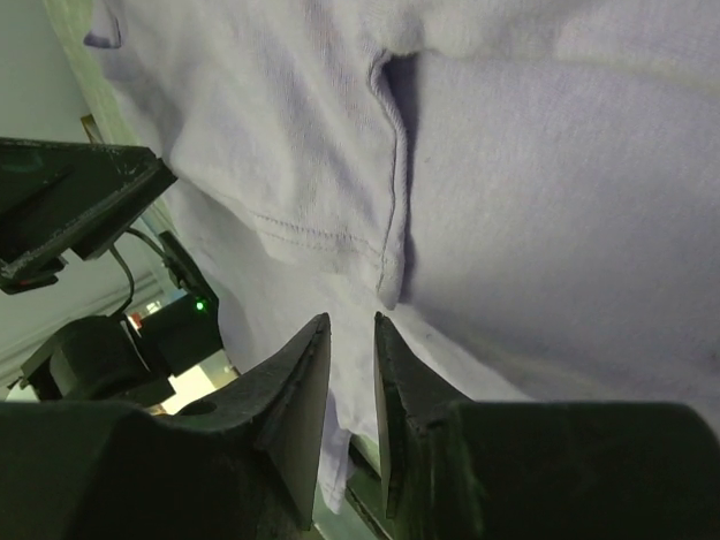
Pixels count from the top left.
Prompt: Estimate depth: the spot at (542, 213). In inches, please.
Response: I'd estimate 3.8 in.

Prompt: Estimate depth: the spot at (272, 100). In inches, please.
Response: I'd estimate 5.8 in.

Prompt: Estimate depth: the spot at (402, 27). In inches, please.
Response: I'd estimate 3.6 in.

